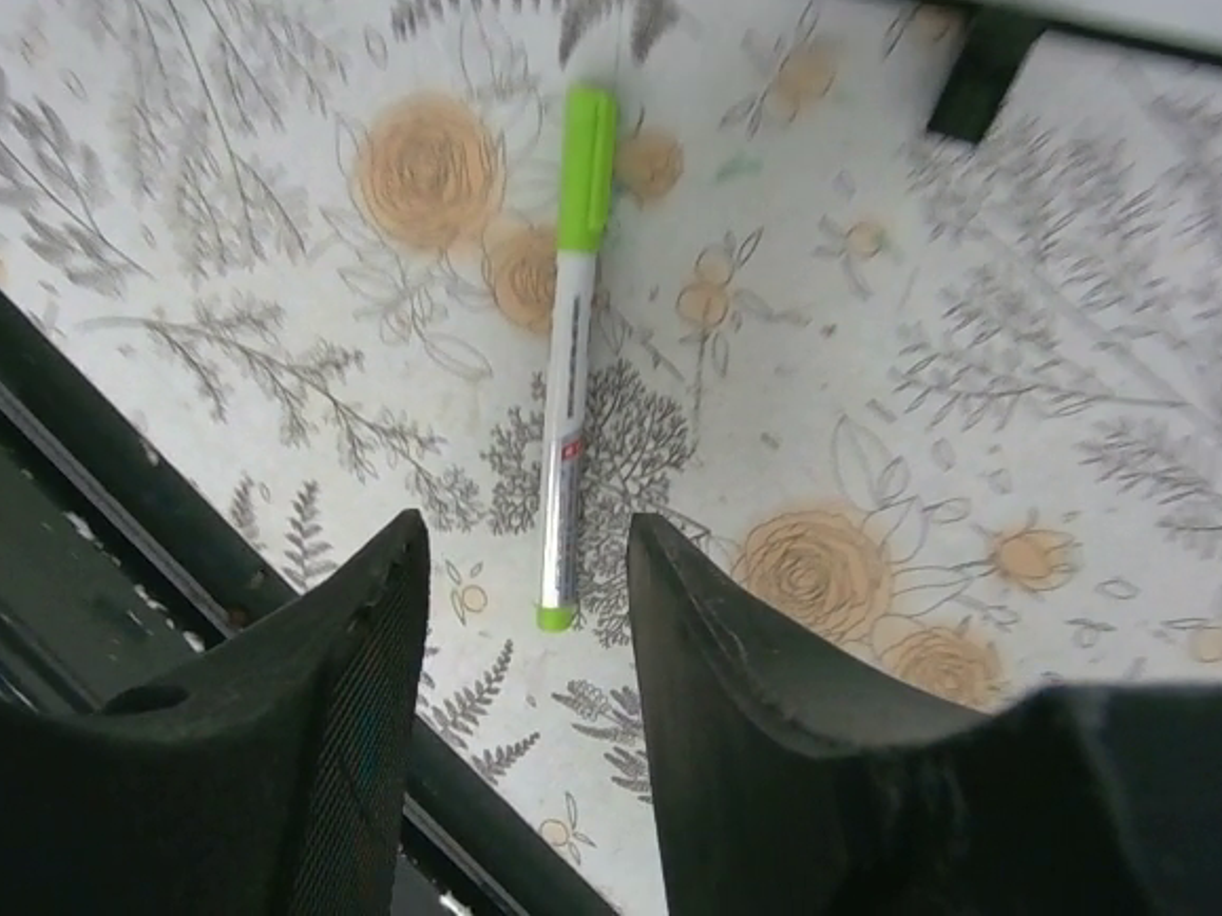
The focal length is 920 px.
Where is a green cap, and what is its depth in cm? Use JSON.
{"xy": [585, 167], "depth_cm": 22.5}
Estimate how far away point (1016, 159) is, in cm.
21.6
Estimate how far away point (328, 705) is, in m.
0.077
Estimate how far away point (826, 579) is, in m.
0.239
